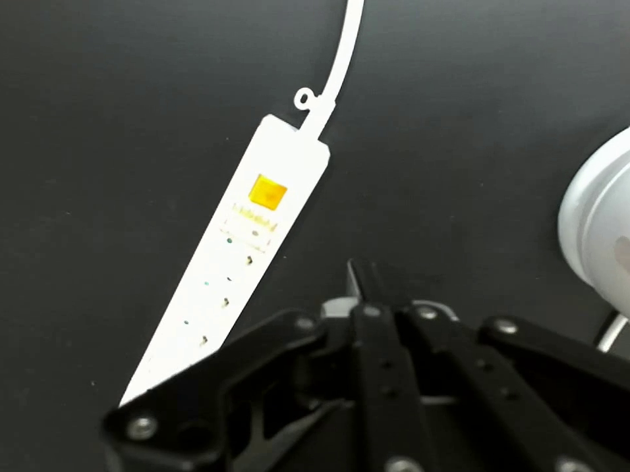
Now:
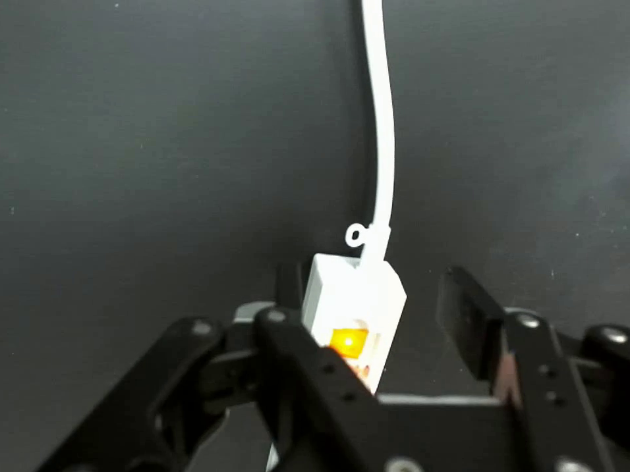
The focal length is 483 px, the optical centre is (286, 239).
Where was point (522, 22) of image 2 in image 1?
out of view
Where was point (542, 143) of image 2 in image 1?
[472, 84]
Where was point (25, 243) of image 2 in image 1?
[12, 22]
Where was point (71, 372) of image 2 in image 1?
[17, 160]
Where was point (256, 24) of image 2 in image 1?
out of view
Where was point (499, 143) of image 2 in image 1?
[434, 70]
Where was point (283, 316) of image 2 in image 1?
on the gripper
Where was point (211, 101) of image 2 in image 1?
out of view
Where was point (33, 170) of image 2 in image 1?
out of view
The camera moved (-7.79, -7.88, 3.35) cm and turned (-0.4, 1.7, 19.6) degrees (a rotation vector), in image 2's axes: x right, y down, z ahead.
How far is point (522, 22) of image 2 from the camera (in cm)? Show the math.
Same point in image 1: out of view, so can't triangulate
Depth by eye ≈ 25.0 cm
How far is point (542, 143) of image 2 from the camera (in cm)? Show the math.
Same point in image 1: (472, 84)
Lens distortion: small
Without the rotation = (472, 84) rotated by (0.4, -1.7, -19.6) degrees = (394, 31)
Parallax in x = 394 - 542 = -148 px
Pixels from centre = 394 - 286 = 108 px
Depth = (focal length * move right - pixels from centre * move ahead) / parallax = (483 * (-7.79) - 108 * 3.35) / (-148) = (-3762.57 - 361.8) / (-148) = -4124.37 / (-148) = 27.9 cm
